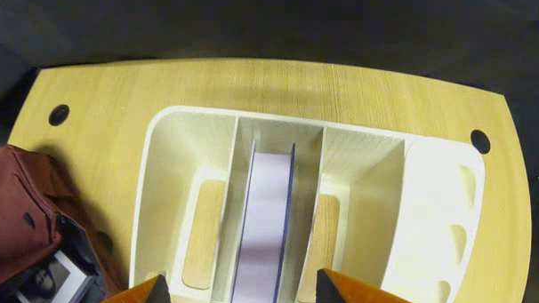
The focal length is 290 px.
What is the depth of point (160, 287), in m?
0.135
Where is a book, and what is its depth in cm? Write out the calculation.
Position in the image: (262, 246)
Opposite edges: (239, 241), (284, 248)
Size in pixels = sqrt((284 - 239)**2 + (248 - 241)**2) = 46 px
Actual size ~ 2.9 cm
Depth = focal length * actual size / size in pixels = 290 * 2.9 / 46 = 18.3 cm
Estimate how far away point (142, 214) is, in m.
0.282
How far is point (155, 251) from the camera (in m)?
0.324
